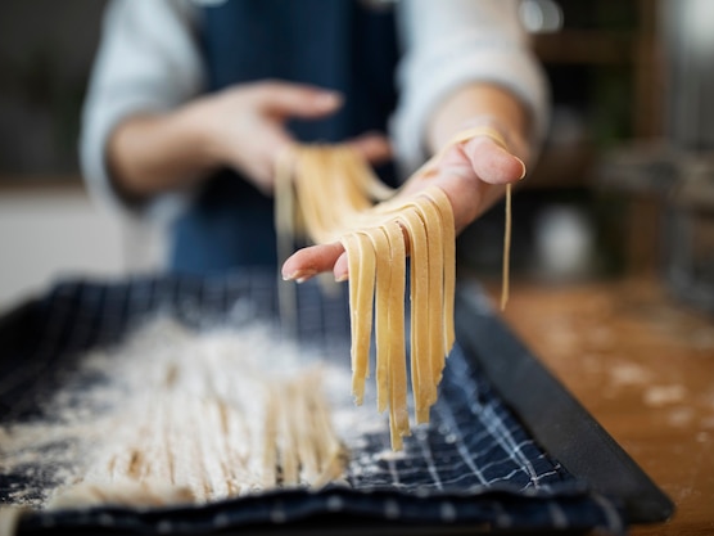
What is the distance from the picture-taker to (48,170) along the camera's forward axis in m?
2.98

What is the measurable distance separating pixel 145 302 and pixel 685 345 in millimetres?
771

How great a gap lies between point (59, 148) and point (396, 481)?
2.72 meters

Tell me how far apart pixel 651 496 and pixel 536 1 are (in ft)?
8.26

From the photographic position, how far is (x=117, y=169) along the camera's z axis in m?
1.22

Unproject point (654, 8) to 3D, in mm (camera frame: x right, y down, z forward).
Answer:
(1015, -886, 2600)

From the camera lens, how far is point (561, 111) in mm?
2717

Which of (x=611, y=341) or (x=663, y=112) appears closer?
(x=611, y=341)

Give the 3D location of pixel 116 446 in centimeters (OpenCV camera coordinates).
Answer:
(-21, 16, 67)

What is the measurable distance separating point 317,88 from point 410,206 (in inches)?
29.8

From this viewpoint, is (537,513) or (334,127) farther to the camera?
(334,127)

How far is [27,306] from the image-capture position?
3.43 ft

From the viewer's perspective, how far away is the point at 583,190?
277 centimetres

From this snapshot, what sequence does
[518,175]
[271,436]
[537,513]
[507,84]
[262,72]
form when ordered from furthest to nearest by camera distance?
[262,72] → [507,84] → [271,436] → [518,175] → [537,513]

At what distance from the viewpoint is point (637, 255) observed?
2689 mm

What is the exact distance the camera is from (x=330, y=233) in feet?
2.24

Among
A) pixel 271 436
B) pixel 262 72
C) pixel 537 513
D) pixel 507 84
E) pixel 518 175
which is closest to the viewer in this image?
pixel 537 513

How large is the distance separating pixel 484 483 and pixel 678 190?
0.80 m

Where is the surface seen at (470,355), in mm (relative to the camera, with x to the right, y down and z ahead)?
(130, 100, 869)

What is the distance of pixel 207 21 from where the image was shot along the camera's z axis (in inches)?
48.7

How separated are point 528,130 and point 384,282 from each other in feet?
1.85

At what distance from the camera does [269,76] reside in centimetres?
126

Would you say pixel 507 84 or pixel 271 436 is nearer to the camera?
pixel 271 436
